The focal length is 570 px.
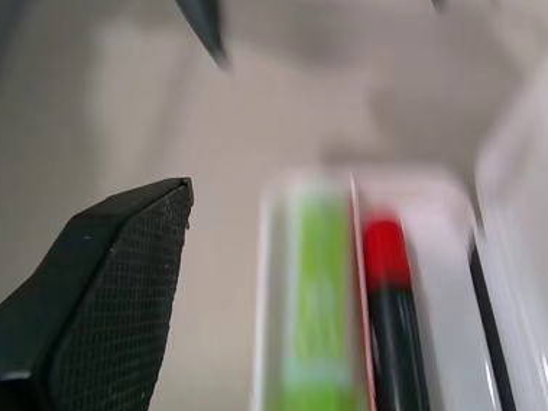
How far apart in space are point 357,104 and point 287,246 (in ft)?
0.299

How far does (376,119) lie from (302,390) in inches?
5.48

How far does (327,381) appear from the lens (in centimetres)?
20.6

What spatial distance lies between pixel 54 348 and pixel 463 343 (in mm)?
183

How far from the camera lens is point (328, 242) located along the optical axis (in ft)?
0.795

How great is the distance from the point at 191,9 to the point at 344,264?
114mm

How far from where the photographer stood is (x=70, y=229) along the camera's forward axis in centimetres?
7.9

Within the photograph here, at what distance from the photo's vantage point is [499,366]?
0.207 metres

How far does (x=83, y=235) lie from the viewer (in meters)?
0.076

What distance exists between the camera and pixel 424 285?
0.756 feet

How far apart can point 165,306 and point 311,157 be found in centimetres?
18.9

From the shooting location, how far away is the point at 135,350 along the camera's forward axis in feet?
0.258

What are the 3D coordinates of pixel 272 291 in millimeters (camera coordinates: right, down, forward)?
(0, 34, 235)

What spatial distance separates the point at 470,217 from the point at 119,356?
199 millimetres

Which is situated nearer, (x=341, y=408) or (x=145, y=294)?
(x=145, y=294)

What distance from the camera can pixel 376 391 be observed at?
7.89 inches

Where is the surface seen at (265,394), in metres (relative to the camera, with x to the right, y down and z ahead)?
(-0.002, 0.066, 0.210)

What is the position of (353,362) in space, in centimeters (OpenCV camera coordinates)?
(2.9, 5.6, 20.8)

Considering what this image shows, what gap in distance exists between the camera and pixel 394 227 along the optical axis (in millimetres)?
233

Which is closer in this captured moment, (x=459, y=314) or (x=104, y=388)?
(x=104, y=388)
